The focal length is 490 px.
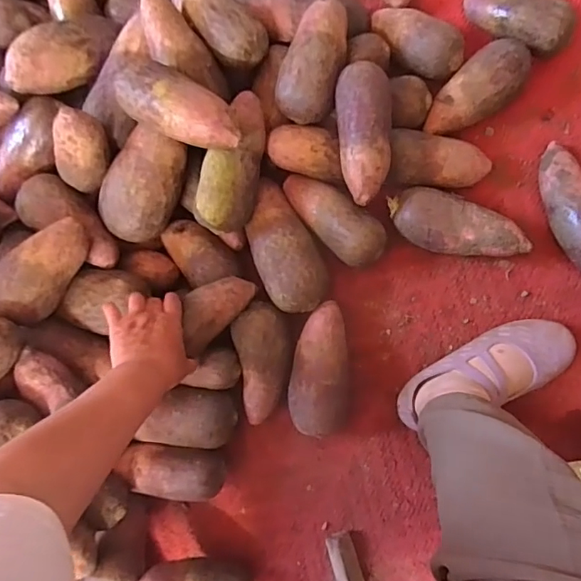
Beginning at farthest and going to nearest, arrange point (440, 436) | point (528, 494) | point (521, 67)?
1. point (521, 67)
2. point (440, 436)
3. point (528, 494)

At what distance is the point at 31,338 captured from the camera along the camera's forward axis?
0.616 metres

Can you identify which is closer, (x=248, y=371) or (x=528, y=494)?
(x=528, y=494)

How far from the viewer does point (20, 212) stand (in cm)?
66.8

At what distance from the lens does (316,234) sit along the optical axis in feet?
2.133

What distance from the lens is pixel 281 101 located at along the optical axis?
0.622 metres

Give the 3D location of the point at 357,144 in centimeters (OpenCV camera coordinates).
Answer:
(8.4, -17.1, 58.0)

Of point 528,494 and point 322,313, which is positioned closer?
point 528,494

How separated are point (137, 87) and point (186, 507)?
0.545m

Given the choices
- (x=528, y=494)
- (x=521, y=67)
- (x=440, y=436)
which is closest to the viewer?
(x=528, y=494)

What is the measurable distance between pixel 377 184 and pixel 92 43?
0.402 meters

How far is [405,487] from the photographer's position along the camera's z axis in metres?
0.641

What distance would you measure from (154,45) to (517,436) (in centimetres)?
58.1

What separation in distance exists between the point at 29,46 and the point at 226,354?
0.436 m

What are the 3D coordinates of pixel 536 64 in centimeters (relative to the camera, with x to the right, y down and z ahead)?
(33.7, -30.6, 64.4)

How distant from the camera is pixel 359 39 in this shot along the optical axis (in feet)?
2.111

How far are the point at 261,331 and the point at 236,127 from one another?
0.801 ft

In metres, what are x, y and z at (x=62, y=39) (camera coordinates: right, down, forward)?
(-0.270, -0.302, 0.643)

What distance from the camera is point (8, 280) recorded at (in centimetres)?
57.9

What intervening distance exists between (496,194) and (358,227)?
0.684 feet

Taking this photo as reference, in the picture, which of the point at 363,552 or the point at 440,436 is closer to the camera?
the point at 440,436

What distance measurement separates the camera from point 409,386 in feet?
1.969

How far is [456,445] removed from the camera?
41.1cm
